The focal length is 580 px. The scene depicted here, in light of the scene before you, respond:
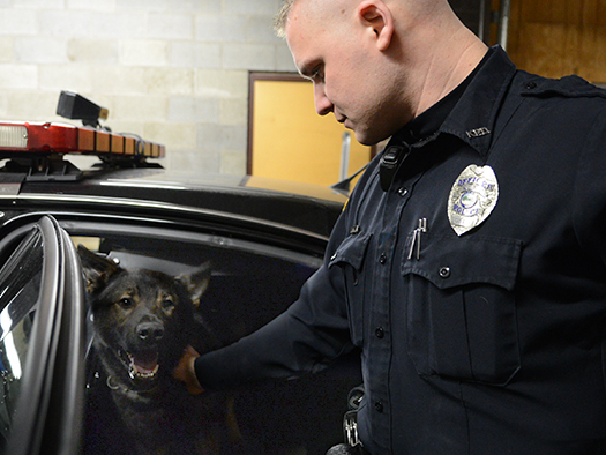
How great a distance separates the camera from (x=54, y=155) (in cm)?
128

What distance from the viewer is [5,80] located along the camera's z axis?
4224 millimetres

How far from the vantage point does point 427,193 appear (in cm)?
74

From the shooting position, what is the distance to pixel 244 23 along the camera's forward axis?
4.29 metres

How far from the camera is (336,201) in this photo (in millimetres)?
1301

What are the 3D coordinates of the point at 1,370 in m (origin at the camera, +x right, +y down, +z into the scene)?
(-0.27, 0.13, 0.52)

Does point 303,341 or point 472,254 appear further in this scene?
point 303,341

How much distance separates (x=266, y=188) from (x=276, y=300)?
0.95 ft

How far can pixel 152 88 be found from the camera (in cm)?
430

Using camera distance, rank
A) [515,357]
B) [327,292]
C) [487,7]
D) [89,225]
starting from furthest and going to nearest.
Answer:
[487,7] → [89,225] → [327,292] → [515,357]

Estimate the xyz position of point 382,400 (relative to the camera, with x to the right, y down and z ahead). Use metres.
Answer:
(0.10, 0.23, 0.76)

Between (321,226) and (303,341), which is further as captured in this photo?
(321,226)

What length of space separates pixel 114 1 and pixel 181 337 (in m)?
3.78

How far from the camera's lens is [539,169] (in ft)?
2.06

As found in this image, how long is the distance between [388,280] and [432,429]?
187 mm

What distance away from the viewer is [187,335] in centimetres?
110

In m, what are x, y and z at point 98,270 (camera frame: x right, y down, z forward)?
(-0.38, 0.08, 1.08)

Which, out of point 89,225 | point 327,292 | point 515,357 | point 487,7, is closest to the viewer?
point 515,357

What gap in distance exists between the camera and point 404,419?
74 centimetres

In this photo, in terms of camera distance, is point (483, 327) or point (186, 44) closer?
point (483, 327)

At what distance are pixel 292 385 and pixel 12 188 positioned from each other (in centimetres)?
70

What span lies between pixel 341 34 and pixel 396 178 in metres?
0.20

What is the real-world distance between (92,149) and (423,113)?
2.86 feet
